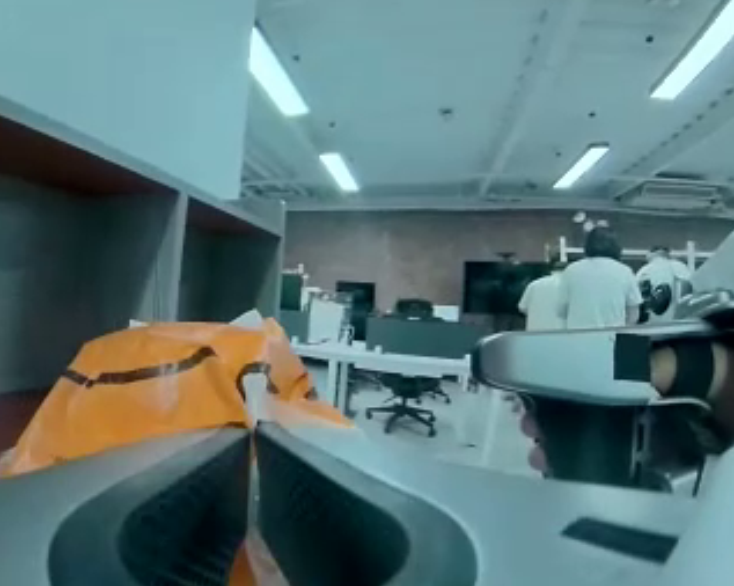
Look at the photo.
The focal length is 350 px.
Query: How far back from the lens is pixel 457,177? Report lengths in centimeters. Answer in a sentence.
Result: From the lens, pixel 457,177 is about 503.7 cm away.
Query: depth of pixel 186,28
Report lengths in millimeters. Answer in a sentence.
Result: The range from the camera to pixel 186,28 is 410 mm.
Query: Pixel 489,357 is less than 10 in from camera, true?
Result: Yep.
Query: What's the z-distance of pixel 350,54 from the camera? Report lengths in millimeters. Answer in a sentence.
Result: Along the camera's viewing axis, pixel 350,54 is 2343 mm out.
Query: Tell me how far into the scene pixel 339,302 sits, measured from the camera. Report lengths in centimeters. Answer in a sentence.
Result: From the lens, pixel 339,302 is about 297.5 cm away.
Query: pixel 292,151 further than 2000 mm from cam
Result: Yep.
